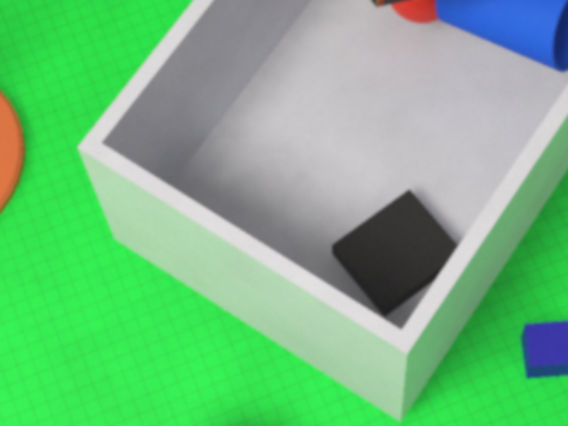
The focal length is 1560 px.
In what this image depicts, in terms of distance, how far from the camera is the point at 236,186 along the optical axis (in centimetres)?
120.6

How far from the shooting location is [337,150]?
3.982 feet

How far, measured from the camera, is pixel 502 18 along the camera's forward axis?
45.14 inches

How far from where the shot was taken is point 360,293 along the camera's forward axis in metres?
1.169

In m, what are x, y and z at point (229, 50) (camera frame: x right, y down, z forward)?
(-0.041, -0.121, 1.160)

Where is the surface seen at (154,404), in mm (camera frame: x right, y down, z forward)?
(-95, 140, 1147)

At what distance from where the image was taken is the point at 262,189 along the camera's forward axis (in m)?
1.204

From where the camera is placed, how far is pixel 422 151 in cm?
121.0

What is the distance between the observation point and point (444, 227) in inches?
46.67

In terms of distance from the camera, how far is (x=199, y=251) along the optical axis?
1.075 meters

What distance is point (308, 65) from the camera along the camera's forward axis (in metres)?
1.243
